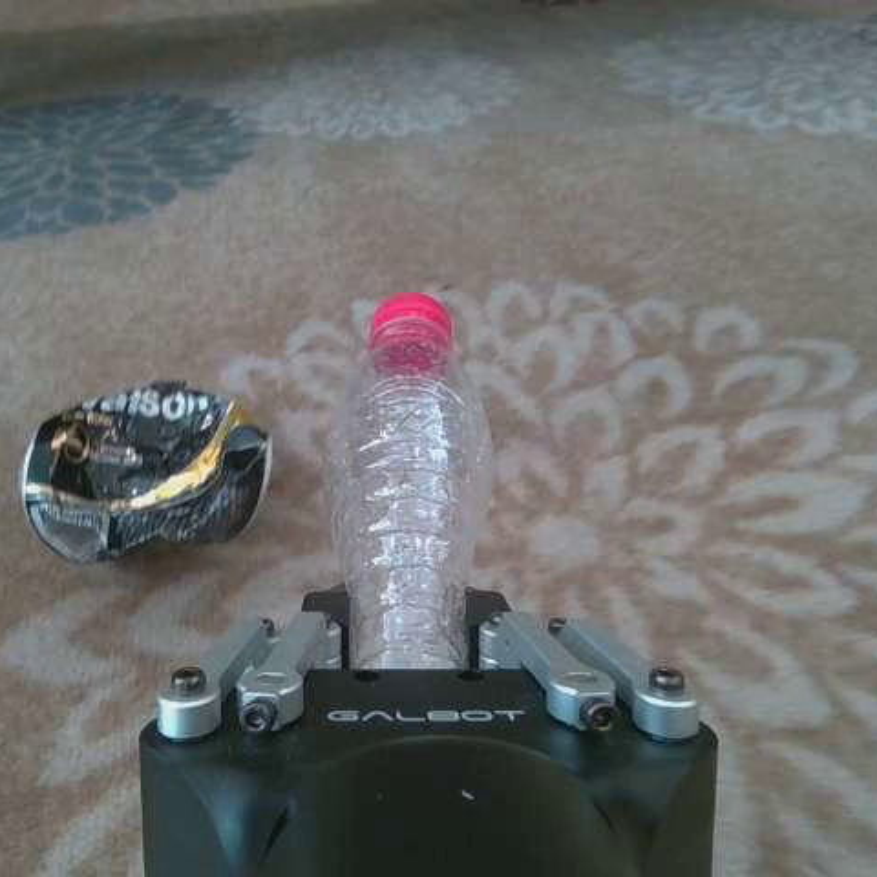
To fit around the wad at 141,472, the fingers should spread 3.9 in.
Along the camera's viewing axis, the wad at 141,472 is 11.7 in out.
